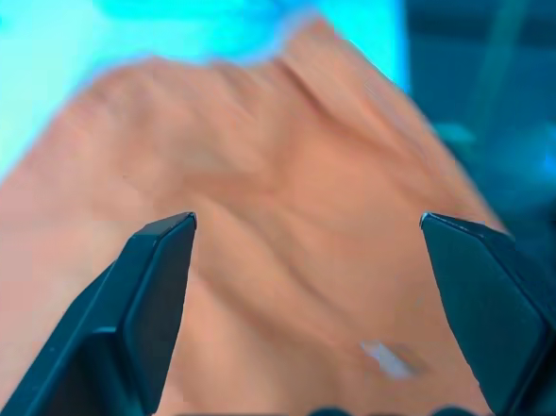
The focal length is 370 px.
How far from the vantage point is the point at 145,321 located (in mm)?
69

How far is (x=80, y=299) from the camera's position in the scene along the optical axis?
0.067m

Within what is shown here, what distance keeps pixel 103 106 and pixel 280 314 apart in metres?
0.282

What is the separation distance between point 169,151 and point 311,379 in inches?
8.13

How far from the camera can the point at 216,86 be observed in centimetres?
32.3

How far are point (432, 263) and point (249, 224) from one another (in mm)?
150

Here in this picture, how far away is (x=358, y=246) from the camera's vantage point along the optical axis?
0.224 meters

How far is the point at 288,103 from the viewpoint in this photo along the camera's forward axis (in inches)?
11.33

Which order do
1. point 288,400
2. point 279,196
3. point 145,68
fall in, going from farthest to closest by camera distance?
point 145,68
point 279,196
point 288,400

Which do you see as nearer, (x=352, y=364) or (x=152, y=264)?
(x=152, y=264)

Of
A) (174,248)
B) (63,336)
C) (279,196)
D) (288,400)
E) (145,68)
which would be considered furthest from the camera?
(145,68)

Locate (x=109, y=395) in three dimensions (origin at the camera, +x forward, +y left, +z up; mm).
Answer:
(65, 30, -34)

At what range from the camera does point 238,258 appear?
0.222 meters

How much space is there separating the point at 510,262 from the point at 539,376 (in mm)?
20

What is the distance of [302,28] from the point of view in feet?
1.048

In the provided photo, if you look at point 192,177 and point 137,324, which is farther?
point 192,177

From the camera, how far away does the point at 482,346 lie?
0.078 meters

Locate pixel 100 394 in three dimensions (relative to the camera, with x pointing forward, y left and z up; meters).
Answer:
(0.064, 0.031, -0.032)

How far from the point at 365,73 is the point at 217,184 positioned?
0.132 metres

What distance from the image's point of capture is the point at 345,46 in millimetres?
285

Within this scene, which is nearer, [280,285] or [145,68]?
[280,285]

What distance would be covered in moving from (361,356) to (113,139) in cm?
27.3

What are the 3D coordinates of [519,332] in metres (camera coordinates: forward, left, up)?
(0.067, -0.043, -0.022)
